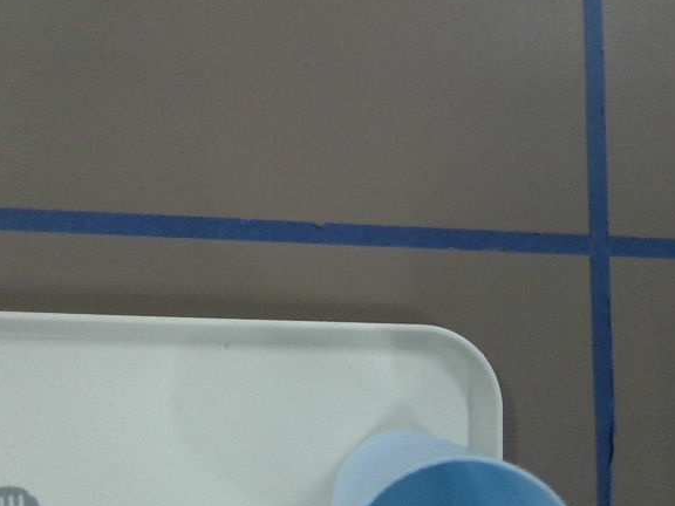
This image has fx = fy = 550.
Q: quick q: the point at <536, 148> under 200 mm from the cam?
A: no
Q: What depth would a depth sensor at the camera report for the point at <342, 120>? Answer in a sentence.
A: The distance from the camera to the point at <342, 120> is 252 mm.
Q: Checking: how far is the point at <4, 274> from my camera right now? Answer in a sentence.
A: From the lens, the point at <4, 274> is about 228 mm away.
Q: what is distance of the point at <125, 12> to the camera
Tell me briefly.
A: The scene depth at the point at <125, 12> is 246 mm.
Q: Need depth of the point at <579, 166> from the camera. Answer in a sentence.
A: Measured from the camera, the point at <579, 166> is 262 mm away.
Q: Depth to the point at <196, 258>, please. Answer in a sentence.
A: By my estimate, the point at <196, 258> is 238 mm from the camera.
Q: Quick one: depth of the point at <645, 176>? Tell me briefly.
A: The depth of the point at <645, 176> is 265 mm.
